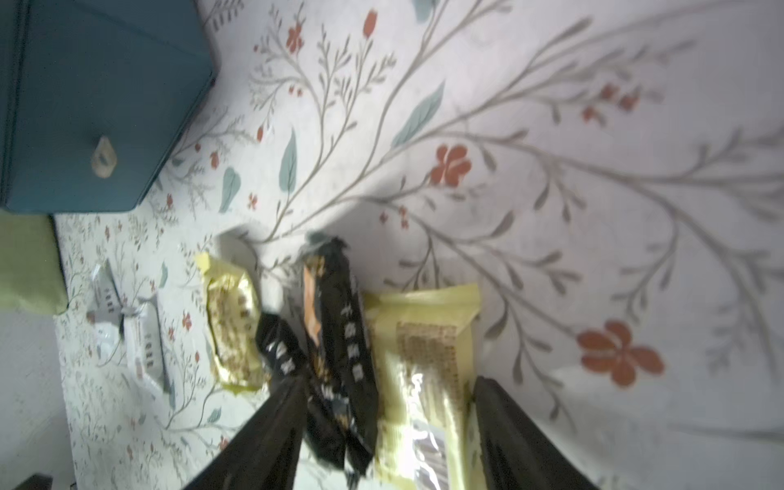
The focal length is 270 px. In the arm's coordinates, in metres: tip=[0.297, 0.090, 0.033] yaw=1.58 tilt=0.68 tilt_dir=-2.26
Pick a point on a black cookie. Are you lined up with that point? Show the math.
Black cookie: pixel (344, 339)
Where the gripper would land, going straight down: (396, 390)
Gap right in the picture ≈ -0.016 m
Gap up in the picture ≈ 0.017 m
Picture right, in the arm's axes = (cos(yaw), sin(yaw)) = (cos(1.58), sin(1.58)) = (-0.009, 1.000)
Picture up, in the arm's axes = (-sin(yaw), cos(yaw)) = (-1.000, -0.009)
Move = gap right · picture right + gap up · picture up = -0.016 · (-0.009, 1.000) + 0.017 · (-1.000, -0.009) = (-0.017, -0.016) m
Target = tip + move = (0.297, 0.090) + (-0.017, -0.016) = (0.280, 0.074) m
Length of the move = √((-0.017)² + (-0.016)²) = 0.023 m
Lined up (within 0.02 m)? 0.023 ≥ 0.02, so no
